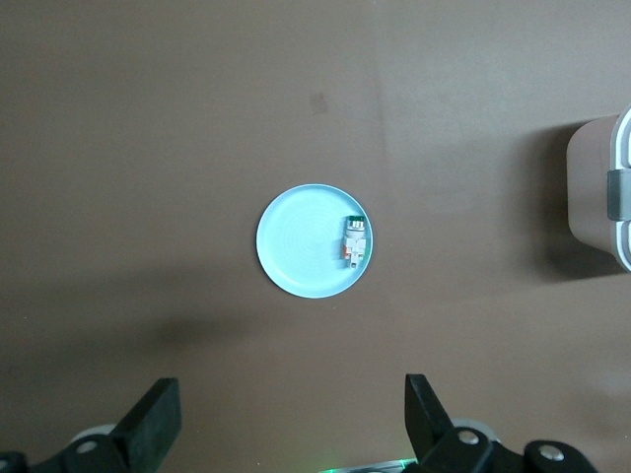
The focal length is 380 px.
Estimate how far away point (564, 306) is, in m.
0.648
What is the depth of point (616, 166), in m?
0.464
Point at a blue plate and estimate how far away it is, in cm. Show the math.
Position in the image: (303, 224)
Opposite edges: (314, 183), (314, 298)
Size in the image = 298 − 183 = 115 px
Real size ≈ 18.6 cm
Distance = focal length × real size / size in the image = 380 × 18.6 / 115 = 61.5 cm
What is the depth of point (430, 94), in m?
0.589
